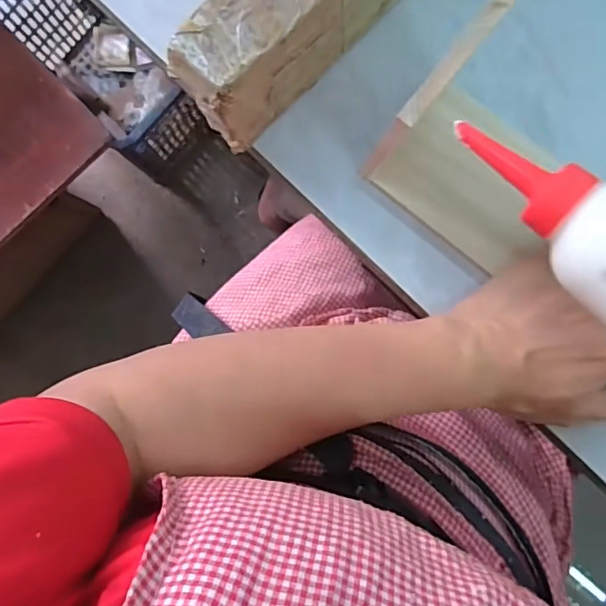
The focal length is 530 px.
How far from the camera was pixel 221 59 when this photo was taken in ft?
0.835

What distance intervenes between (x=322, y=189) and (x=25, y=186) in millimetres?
411

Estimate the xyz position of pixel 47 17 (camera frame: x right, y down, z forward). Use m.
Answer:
(-0.469, -0.524, 0.899)

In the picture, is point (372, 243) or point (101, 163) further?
point (101, 163)

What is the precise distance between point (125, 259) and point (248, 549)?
0.931 metres

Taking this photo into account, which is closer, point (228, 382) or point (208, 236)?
point (228, 382)

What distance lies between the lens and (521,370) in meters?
0.317

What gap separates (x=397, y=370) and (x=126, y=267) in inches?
33.67

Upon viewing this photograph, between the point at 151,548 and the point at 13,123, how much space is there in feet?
1.885

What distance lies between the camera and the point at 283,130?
13.94 inches

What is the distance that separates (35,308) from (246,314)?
0.675 m

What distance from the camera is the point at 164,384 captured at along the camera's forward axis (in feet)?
0.848

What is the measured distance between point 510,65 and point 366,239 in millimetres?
160

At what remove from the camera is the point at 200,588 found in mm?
168

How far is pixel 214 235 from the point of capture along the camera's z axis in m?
1.039

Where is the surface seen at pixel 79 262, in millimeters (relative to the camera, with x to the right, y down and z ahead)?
(-432, -79, 993)

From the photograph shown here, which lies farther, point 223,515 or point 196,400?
point 196,400

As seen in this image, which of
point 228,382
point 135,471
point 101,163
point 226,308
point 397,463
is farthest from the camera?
point 101,163

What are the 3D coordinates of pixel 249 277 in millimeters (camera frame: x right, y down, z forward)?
(-48, -24, 467)

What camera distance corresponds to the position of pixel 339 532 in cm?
20.7

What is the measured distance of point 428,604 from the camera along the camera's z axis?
0.192 metres

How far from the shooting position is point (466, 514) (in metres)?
0.334

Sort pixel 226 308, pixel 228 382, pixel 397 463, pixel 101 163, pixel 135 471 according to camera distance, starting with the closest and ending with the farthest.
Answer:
pixel 135 471
pixel 228 382
pixel 397 463
pixel 226 308
pixel 101 163
